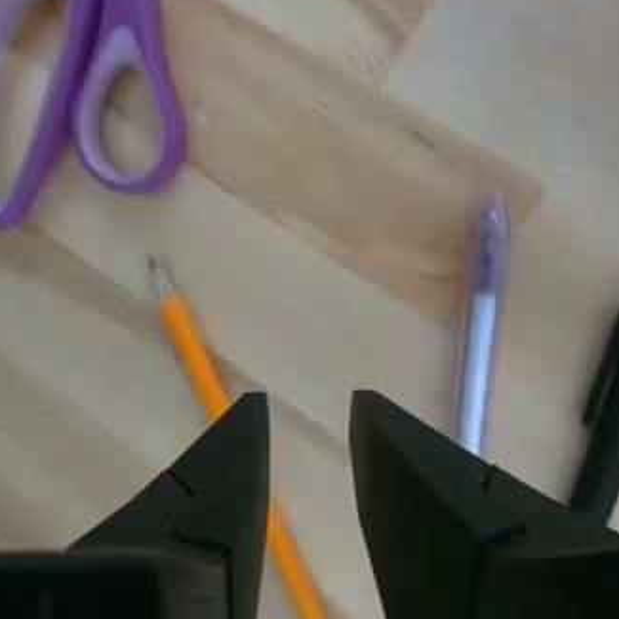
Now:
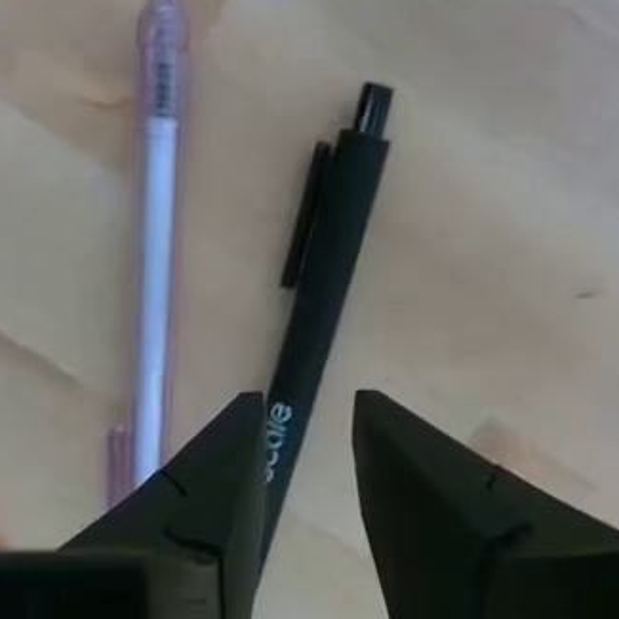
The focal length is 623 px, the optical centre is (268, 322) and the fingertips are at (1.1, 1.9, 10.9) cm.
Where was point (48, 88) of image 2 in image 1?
[393, 265]
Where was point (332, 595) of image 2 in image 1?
out of view
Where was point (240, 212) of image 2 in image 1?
[546, 364]
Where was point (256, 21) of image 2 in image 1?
[568, 220]
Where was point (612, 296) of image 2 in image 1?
out of view
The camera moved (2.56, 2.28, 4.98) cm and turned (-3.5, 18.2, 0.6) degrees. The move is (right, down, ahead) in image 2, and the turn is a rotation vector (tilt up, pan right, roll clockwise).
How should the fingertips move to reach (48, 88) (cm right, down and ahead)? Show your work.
Same point in image 1: (393, 265)
Lens distortion: small
Without the rotation = (393, 265) rotated by (3.5, -18.2, -0.6) degrees = (192, 227)
Shift in x = 192 - 48 = 144 px
Pixels from centre = 192 - 268 = -76 px
Depth = (focal length × move right - pixels from centre × move ahead) / shift = (623 × 2.56 - (-76) × 4.98) / 144 = (1594.88 - (-378.48)) / 144 = 1973.36 / 144 = 13.7 cm
Right of the camera = (x - centre x) × depth / focal length = (48 - 268) × 13.7 / 623 = -4.8 cm
Down from the camera = (y - centre y) × depth / focal length = (88 - 322) × 13.7 / 623 = -5.1 cm
Offset = (right, down, depth) - fingertips = (-4.8, -5.1, 13.7) - (1.1, 1.9, 10.9) = (-5.9, -7.0, 2.8) cm
Between the fingers? no
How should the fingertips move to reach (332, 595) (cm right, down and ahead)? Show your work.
Same point in image 1: out of view, so can't triangulate
Depth ≈ 15.0 cm
Right of the camera = (x - centre x) × depth / focal length = (332 - 268) × 15.0 / 623 = 1.5 cm
Down from the camera = (y - centre y) × depth / focal length = (595 - 322) × 15.0 / 623 = 6.6 cm
Offset = (right, down, depth) - fingertips = (1.5, 6.6, 15.0) - (1.1, 1.9, 10.9) = (0.4, 4.7, 4.1) cm
Between the fingers? no
